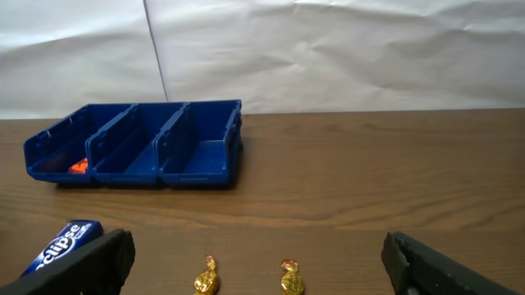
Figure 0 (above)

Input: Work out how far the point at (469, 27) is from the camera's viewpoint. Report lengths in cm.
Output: 49.2cm
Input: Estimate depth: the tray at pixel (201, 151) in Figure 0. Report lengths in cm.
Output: 48.0cm
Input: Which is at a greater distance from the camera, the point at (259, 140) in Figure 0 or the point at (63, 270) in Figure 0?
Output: the point at (259, 140) in Figure 0
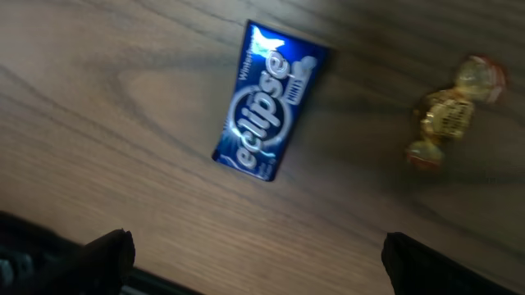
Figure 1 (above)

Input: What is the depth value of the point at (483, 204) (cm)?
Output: 15.0cm
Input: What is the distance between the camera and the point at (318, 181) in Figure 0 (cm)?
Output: 39.6cm
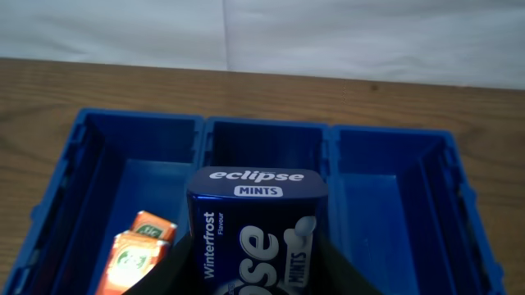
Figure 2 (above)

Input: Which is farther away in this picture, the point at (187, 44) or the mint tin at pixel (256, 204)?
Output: the point at (187, 44)
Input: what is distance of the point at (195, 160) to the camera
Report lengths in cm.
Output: 19.4cm
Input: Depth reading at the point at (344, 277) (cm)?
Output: 6.3cm
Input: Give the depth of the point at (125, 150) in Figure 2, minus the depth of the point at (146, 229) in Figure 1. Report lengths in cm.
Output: 3.4cm
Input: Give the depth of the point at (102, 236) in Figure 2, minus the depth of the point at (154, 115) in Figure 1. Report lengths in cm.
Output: 5.4cm
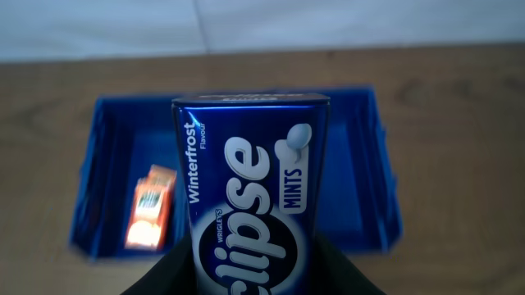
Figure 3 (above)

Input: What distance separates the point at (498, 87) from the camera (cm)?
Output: 38.8cm
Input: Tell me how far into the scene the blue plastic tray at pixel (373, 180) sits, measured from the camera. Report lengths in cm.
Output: 27.8cm
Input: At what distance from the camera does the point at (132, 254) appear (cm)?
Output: 27.8cm
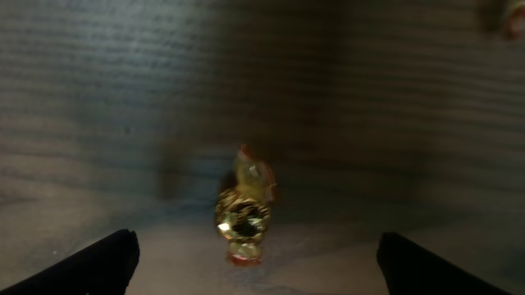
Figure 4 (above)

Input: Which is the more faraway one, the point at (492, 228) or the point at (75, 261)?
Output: the point at (492, 228)
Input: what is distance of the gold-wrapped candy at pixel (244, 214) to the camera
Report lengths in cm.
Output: 10.1cm
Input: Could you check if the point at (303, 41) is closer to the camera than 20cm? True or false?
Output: true
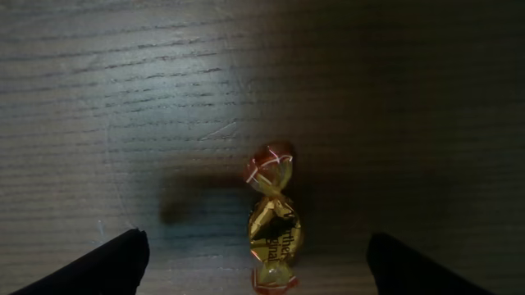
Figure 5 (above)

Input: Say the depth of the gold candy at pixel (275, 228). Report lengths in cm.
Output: 9.4cm
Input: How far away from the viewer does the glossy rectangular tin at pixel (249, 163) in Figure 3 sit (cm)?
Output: 6.3cm
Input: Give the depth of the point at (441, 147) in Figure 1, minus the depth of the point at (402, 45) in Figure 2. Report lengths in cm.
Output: -14.3cm
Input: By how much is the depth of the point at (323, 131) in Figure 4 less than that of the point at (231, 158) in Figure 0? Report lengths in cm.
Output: 29.0cm
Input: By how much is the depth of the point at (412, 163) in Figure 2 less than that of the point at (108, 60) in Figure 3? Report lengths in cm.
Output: 15.5cm
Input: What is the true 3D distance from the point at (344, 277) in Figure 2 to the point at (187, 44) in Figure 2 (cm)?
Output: 29.0cm
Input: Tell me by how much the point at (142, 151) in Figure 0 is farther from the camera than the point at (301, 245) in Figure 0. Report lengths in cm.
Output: 19.1cm
